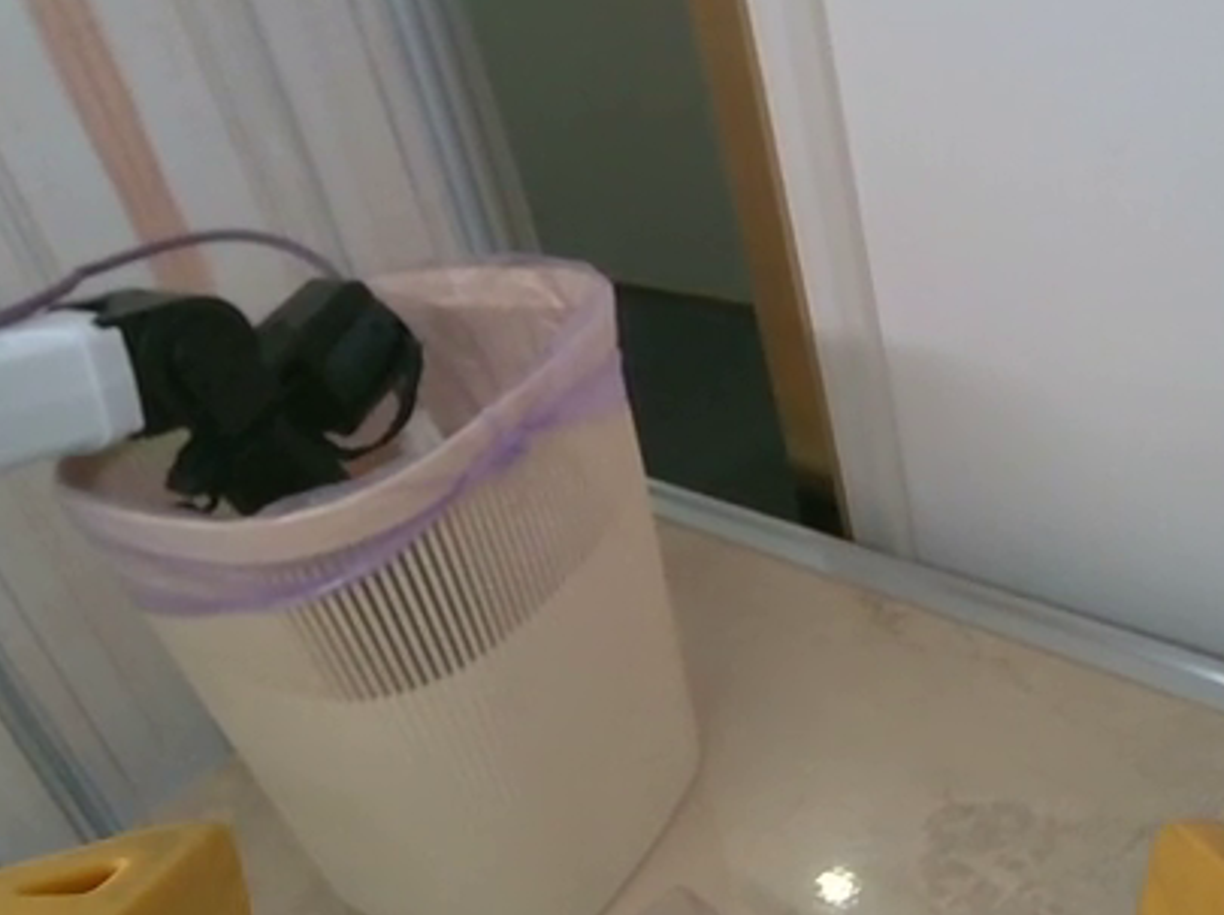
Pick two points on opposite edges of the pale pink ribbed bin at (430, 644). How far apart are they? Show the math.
True size ≈ 23.7 cm
Opposite edges: (236, 747), (649, 508)
Size in the image = √((649 − 236)² + (747 − 508)²) = 477 px
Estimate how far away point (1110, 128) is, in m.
0.65
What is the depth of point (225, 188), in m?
0.83
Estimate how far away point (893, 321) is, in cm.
84.4
